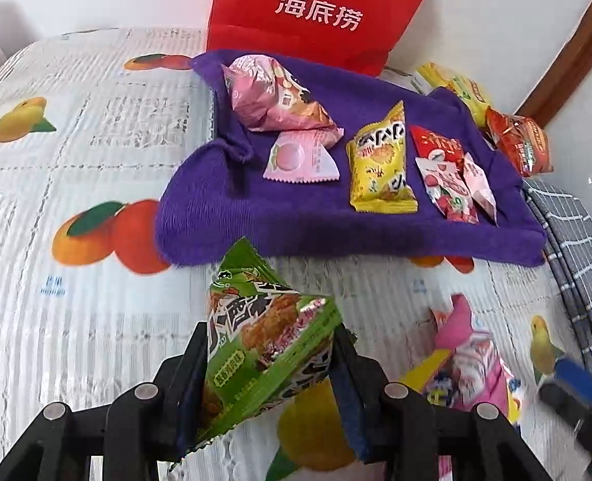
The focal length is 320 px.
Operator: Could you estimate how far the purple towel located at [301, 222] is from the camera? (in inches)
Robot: The depth of the purple towel located at [301, 222] is 6.9 inches.
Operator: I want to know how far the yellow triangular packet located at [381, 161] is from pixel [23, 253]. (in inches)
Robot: The distance from the yellow triangular packet located at [381, 161] to pixel [23, 253] is 9.9 inches.
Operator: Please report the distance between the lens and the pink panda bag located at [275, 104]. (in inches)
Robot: From the viewpoint of this photo, the pink panda bag located at [275, 104] is 8.7 inches away.
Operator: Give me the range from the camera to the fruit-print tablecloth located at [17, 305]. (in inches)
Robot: The camera sees the fruit-print tablecloth located at [17, 305] at a depth of 4.9 inches.
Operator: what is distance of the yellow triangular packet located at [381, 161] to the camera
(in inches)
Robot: Relative to the camera, the yellow triangular packet located at [381, 161] sits at a depth of 8.8 inches.
